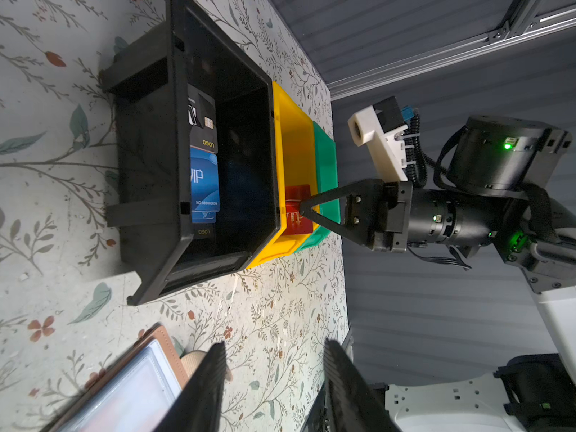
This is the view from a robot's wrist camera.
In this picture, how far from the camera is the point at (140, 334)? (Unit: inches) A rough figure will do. Close to 7 inches.
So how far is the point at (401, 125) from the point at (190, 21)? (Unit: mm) That's roughly 201 millimeters.
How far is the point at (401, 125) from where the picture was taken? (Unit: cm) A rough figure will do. I'd say 25 centimeters.
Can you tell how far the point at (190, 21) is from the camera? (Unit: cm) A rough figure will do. About 15 centimeters.
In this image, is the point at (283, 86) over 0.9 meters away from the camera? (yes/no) No.
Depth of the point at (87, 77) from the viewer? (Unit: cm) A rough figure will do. Maybe 16 centimeters.
